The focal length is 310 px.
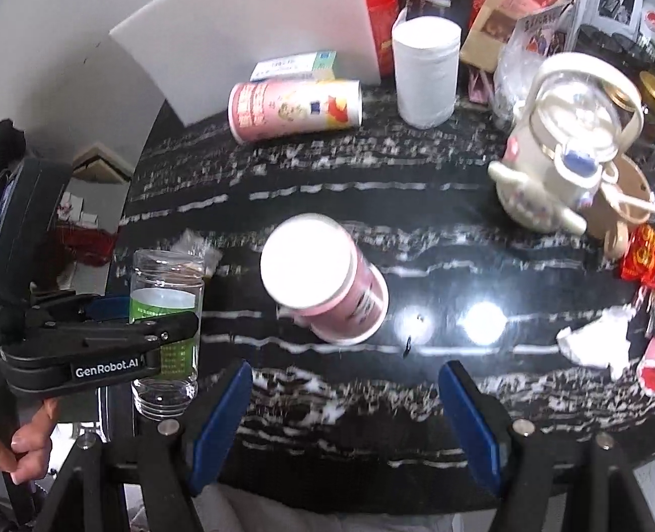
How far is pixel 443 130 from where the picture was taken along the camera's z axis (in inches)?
13.85

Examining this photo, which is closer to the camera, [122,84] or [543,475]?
[543,475]

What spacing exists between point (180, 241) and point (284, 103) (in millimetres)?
206

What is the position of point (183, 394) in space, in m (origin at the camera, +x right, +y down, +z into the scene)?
(-0.112, 0.097, 0.205)

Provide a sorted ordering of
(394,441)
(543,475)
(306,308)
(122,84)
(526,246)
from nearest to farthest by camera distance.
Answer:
(543,475)
(306,308)
(394,441)
(526,246)
(122,84)

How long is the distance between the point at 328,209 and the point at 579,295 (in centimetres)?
30.5

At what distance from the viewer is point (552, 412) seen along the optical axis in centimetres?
22.8

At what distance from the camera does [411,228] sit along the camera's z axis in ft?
1.065

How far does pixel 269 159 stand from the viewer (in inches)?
15.86

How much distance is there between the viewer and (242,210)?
0.388m

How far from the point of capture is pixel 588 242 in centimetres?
26.5

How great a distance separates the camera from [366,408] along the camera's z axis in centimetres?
28.1

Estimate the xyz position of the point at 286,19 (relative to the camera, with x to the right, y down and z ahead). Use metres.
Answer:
(-0.056, -0.312, 0.297)

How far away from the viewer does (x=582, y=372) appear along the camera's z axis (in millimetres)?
229

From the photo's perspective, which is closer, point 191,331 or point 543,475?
point 543,475

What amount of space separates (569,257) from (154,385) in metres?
0.415

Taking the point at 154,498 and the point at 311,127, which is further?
the point at 311,127

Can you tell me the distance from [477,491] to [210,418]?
297 mm

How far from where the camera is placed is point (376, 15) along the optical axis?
0.288 meters

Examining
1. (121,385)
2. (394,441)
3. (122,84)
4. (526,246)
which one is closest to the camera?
(394,441)

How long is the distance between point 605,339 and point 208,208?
1.663ft

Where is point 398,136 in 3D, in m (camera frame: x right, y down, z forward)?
(0.089, -0.166, 0.364)

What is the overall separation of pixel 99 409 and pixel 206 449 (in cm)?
48.6
